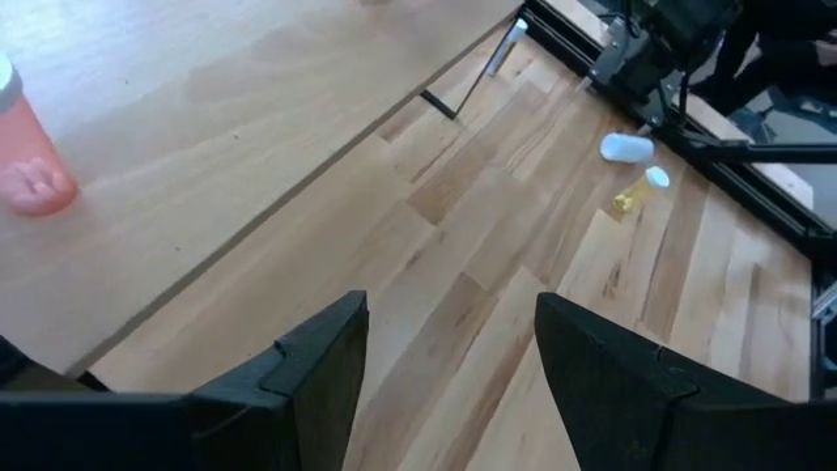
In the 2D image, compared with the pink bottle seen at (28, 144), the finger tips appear lower.
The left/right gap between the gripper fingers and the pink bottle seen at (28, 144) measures 5 inches left.
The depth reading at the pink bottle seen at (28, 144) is 5 inches.
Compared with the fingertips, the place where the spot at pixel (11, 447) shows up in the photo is lower.
